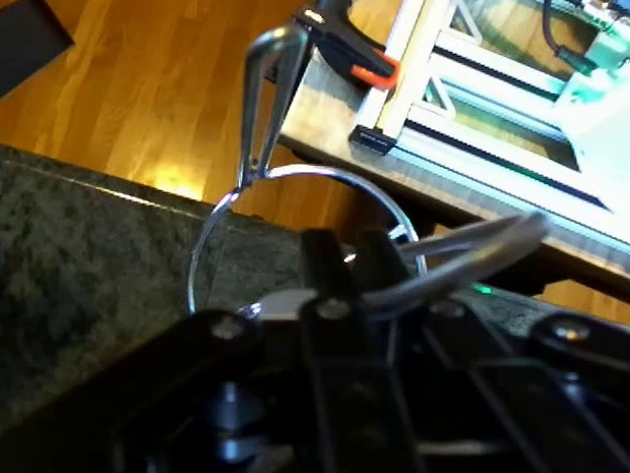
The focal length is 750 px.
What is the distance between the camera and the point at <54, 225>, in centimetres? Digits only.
53.9
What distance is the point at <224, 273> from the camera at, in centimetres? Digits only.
55.7
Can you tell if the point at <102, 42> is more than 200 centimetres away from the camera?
No.
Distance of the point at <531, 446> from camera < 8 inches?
Yes.
